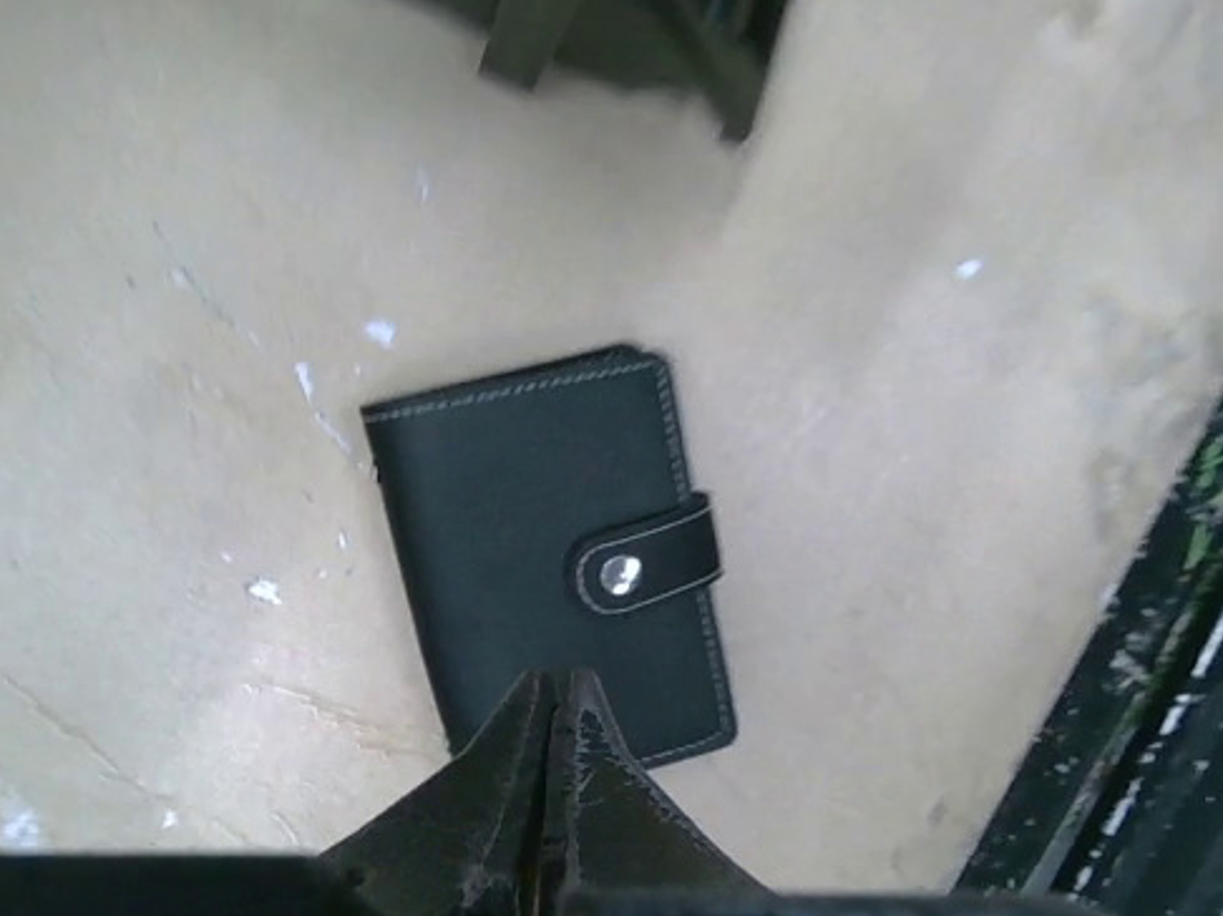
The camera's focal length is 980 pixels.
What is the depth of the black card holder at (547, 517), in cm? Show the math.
Real size: about 7.7 cm
Edge pixels: (414, 610), (714, 534)
Size in pixels = sqrt((714 - 414)^2 + (610 - 534)^2) = 309 px
Distance from the camera = focal length * real size / size in pixels = 980 * 7.7 / 309 = 24.4 cm
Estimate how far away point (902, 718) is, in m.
0.29
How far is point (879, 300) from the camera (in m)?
0.27
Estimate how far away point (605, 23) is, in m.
0.20
